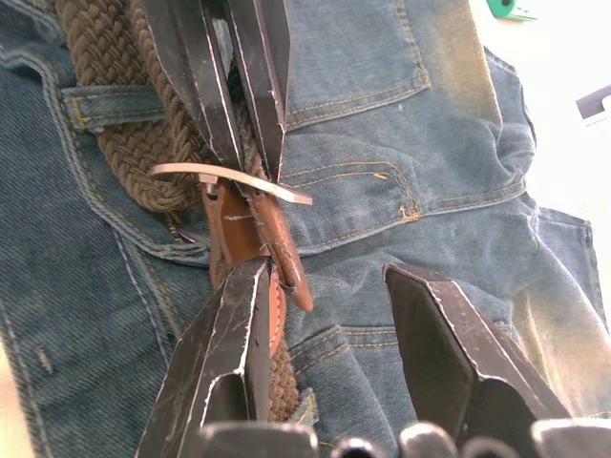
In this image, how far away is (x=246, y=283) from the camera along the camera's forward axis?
78 millimetres

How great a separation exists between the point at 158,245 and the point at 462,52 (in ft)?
0.82

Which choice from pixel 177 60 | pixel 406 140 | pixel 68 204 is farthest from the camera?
pixel 406 140

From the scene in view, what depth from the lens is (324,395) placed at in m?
0.16

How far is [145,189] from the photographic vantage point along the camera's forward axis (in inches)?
5.22

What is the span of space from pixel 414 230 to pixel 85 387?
18.0cm

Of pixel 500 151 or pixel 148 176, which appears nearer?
pixel 148 176

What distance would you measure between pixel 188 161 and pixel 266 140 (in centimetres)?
3.2

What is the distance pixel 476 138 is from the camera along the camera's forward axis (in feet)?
0.86

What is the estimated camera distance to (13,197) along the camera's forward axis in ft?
0.39

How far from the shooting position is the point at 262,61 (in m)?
0.10

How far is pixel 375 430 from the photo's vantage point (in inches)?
6.50

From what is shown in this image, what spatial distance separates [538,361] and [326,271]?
18.5cm

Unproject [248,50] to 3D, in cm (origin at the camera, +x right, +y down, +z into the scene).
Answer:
(-1.5, -4.7, 9.8)

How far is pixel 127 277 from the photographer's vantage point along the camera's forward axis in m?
0.13

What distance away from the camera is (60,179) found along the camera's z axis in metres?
0.13

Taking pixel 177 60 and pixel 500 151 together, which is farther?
pixel 500 151

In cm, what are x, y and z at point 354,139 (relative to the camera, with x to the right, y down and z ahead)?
(2.9, -5.2, 22.2)

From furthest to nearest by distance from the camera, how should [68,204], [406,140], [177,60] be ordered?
[406,140] → [68,204] → [177,60]

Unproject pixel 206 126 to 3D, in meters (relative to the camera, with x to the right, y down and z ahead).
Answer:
(-0.026, -0.027, 0.098)

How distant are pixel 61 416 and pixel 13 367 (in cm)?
2.0

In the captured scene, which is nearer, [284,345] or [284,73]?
[284,73]

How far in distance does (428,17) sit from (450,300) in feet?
0.86
